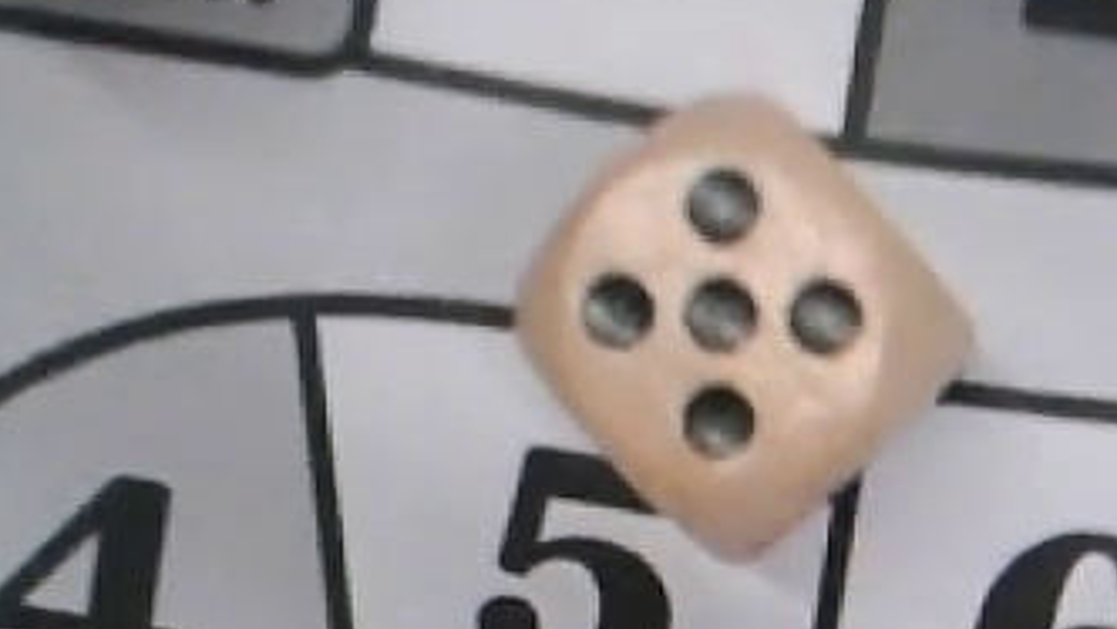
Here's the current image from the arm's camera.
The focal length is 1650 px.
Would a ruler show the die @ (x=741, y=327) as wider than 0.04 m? no
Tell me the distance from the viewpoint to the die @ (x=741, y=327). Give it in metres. about 0.128 m
